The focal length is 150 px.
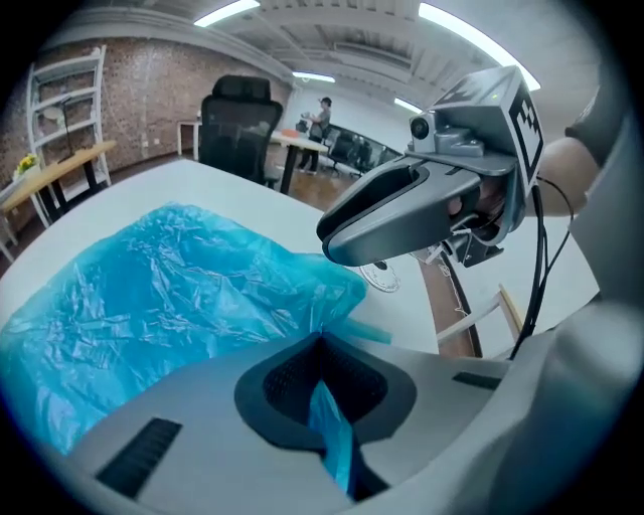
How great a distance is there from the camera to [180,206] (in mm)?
159

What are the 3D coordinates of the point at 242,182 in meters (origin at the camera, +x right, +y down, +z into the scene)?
(-0.145, -0.133, 0.252)

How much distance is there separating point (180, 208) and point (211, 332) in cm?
16.8

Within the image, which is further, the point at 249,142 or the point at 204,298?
the point at 249,142

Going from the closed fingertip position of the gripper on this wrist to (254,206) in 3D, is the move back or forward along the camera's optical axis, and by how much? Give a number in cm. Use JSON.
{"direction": "forward", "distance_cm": 10.5}

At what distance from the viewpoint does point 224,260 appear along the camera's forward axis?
0.461ft

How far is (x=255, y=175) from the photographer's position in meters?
0.912

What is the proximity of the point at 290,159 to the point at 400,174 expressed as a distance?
5.723 feet

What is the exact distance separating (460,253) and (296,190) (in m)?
2.579

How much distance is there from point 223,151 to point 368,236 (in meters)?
1.104

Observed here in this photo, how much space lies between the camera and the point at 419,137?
0.299 ft

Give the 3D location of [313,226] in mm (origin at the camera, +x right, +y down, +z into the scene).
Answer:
(-9, -41, 233)

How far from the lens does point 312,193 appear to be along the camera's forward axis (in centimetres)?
254.1

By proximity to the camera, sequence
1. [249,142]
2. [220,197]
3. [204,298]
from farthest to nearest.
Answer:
[249,142] > [220,197] > [204,298]

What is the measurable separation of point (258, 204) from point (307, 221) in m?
0.082

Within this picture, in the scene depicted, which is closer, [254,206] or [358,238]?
[358,238]

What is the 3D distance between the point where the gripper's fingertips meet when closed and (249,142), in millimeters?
1092

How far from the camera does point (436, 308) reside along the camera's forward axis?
5.483 ft

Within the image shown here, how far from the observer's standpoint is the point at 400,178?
0.342 ft

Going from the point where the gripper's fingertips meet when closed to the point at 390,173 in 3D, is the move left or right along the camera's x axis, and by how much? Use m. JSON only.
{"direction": "right", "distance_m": 0.050}

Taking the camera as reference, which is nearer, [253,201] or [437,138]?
[437,138]

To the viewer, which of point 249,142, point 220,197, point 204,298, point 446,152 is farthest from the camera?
point 249,142

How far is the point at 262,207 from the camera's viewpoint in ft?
0.722

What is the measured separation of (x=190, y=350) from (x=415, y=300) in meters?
0.269

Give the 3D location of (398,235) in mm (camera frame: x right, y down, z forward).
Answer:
(47, -10, 83)

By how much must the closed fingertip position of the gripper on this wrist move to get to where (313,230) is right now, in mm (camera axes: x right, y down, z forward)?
(-16, -87, 117)

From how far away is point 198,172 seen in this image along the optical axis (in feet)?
0.754
